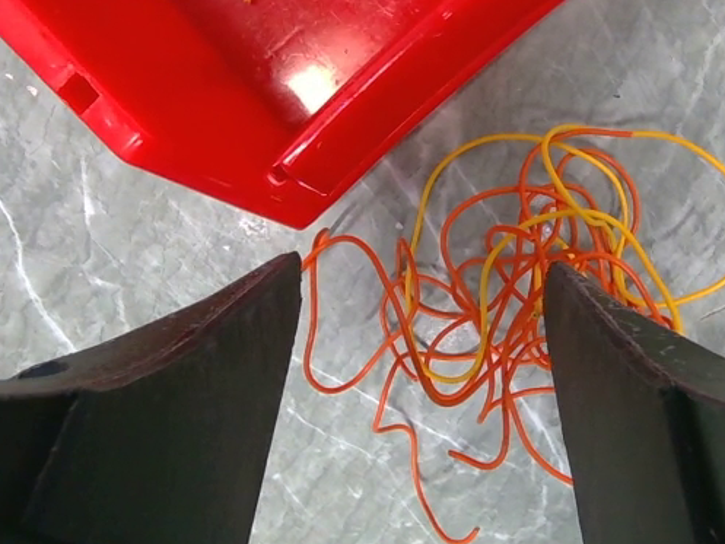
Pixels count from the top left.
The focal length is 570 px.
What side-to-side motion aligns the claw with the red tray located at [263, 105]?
2.3 in to the left
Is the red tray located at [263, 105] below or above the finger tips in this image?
above
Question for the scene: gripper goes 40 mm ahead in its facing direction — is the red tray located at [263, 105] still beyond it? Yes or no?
yes
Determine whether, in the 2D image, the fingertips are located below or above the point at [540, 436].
above
